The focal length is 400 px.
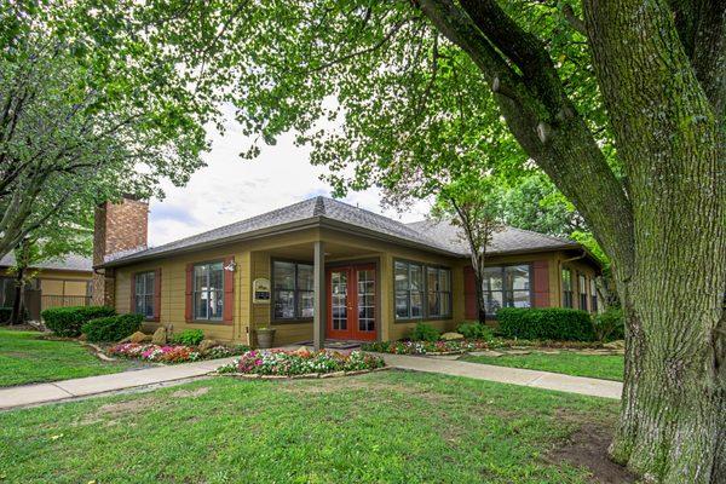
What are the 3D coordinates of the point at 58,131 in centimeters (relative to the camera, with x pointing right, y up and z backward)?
(-664, 241, -880)

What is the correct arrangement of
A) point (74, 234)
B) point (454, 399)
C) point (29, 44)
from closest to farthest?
point (454, 399), point (29, 44), point (74, 234)

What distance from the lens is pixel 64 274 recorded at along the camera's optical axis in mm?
23484

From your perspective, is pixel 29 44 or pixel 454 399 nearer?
pixel 454 399

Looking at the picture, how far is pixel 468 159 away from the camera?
7414 millimetres

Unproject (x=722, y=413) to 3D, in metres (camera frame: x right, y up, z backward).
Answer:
(2.29, -1.09, -2.57)

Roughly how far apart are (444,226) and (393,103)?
341 inches

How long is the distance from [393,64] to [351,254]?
195 inches

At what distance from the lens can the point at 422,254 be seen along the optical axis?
442 inches

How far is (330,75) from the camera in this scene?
6605 millimetres

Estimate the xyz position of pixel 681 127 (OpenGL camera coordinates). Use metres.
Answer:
(1.90, 0.68, -2.41)

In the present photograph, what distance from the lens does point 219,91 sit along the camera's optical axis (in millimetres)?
5695

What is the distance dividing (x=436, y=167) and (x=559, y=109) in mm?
3948

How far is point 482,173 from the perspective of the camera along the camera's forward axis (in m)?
8.61

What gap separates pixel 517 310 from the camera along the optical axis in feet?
34.7

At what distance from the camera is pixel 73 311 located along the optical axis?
42.4ft

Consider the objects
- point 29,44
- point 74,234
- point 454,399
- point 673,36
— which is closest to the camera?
point 673,36

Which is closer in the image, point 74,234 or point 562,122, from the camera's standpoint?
point 562,122

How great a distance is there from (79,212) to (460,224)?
12.4 m

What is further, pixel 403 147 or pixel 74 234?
pixel 74 234

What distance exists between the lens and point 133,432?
3.67 m

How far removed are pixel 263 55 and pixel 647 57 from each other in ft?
16.0

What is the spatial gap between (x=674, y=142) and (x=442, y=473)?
2.62 meters
